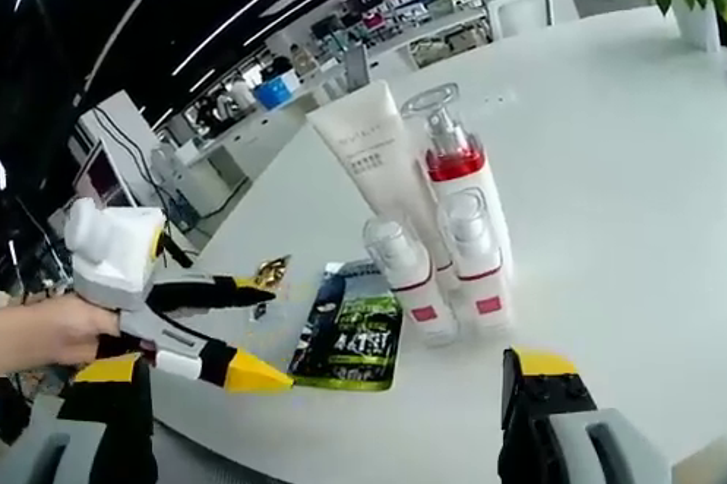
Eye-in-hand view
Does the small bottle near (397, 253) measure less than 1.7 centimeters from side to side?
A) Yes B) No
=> B) No
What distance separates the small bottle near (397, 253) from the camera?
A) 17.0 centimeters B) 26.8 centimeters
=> A) 17.0 centimeters
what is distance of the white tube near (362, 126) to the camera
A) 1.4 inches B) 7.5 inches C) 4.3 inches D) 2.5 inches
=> B) 7.5 inches
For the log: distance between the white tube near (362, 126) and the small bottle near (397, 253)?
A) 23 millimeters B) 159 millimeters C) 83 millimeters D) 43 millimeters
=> C) 83 millimeters
